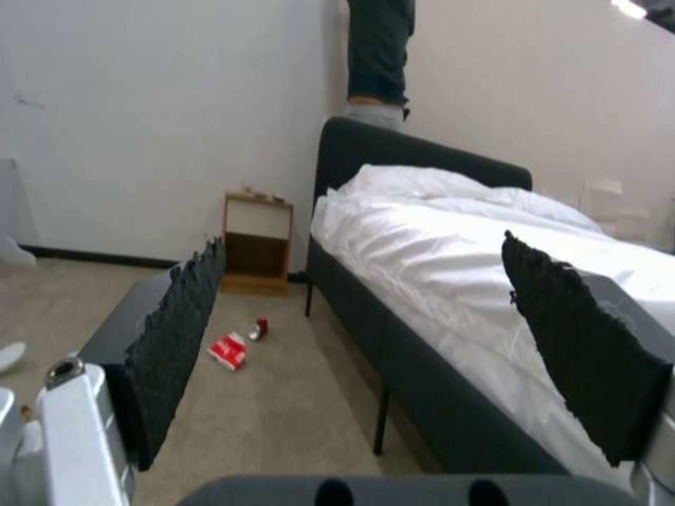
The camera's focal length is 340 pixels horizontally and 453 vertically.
[request] Estimate how far from the lens the spot at (147, 21) is. In feet, please.
[reply] 6.2 feet
[request] Estimate how far from the lens the spot at (209, 463) is. In feet, please.
[reply] 2.9 feet
[request] Estimate how far from the lens the spot at (453, 169) is. In feet, please.
[reply] 6.8 feet
[request] Estimate how far from the lens the spot at (361, 112) is. In feet, please.
[reply] 6.7 feet
[request] Estimate how far from the lens the spot at (290, 284) is. In feet, please.
[reply] 7.6 feet
